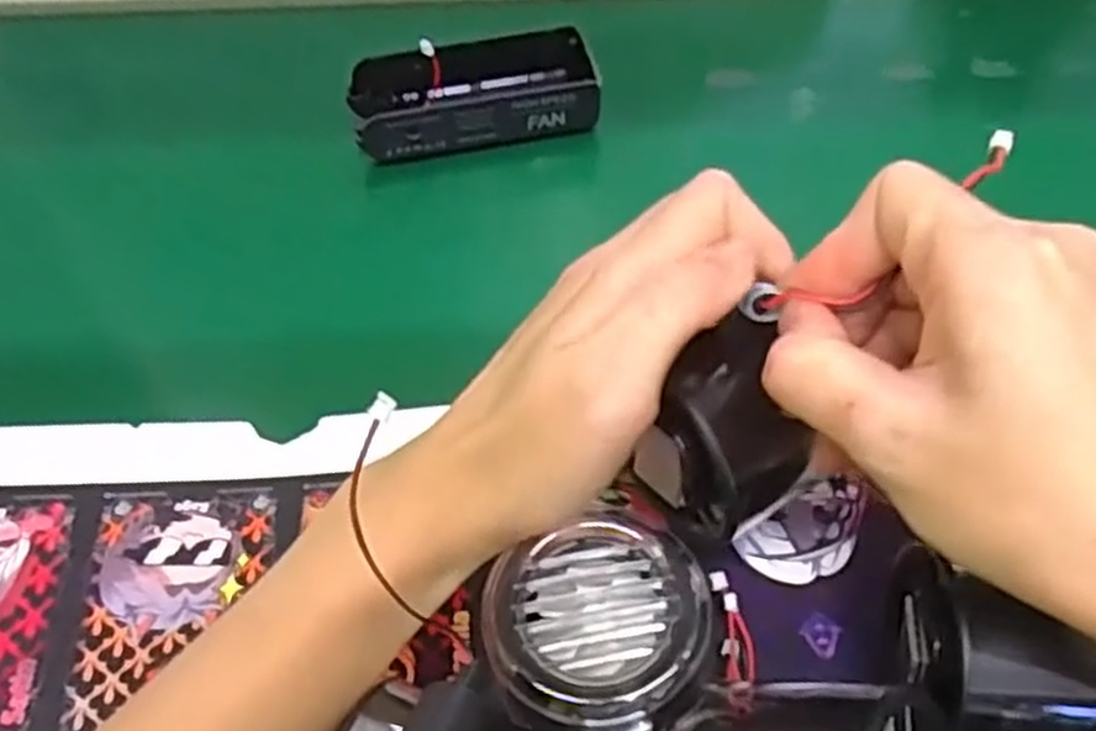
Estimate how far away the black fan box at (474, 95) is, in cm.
41.0
